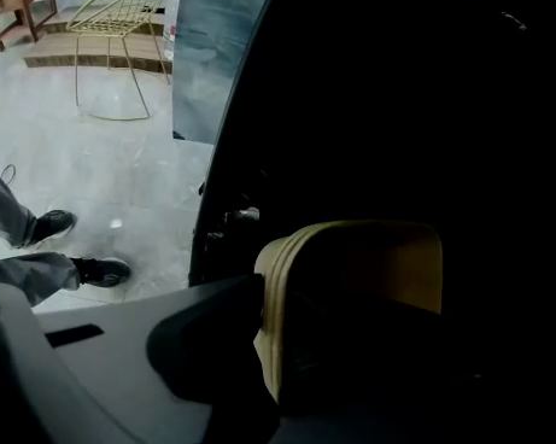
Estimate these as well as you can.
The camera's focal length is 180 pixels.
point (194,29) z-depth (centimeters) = 30.8
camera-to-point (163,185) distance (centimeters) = 71.0
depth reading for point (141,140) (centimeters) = 69.0
